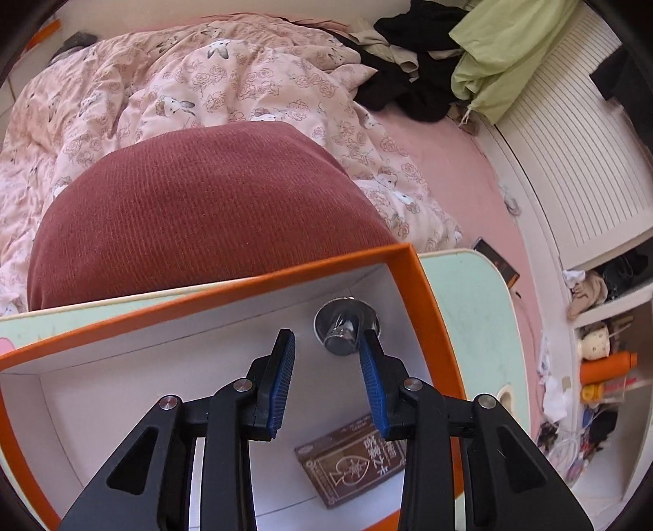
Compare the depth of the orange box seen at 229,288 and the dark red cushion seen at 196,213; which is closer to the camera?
orange box
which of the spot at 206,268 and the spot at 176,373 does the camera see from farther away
spot at 206,268
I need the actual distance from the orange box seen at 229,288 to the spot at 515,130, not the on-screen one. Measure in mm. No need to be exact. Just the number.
949
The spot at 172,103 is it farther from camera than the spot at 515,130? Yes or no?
No
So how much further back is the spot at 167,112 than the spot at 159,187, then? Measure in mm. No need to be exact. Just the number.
128
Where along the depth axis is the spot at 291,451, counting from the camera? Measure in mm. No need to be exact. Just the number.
114
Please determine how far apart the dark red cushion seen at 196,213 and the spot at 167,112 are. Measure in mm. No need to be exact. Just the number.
277
